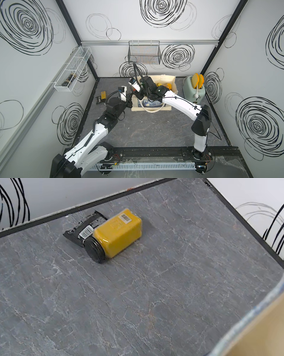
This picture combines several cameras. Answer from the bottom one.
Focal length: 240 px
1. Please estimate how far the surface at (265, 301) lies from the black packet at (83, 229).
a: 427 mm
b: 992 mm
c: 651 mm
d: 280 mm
a
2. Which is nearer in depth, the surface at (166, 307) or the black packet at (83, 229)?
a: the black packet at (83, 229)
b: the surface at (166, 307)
b
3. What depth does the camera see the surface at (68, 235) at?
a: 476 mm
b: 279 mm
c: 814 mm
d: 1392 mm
a
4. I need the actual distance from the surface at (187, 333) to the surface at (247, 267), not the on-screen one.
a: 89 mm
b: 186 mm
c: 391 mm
b
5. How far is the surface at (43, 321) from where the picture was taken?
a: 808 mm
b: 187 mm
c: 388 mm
c
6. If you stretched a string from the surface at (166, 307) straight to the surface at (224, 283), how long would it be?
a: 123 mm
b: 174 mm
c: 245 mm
a
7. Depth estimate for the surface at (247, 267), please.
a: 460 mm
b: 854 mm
a
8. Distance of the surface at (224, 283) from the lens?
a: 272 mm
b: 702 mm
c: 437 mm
c
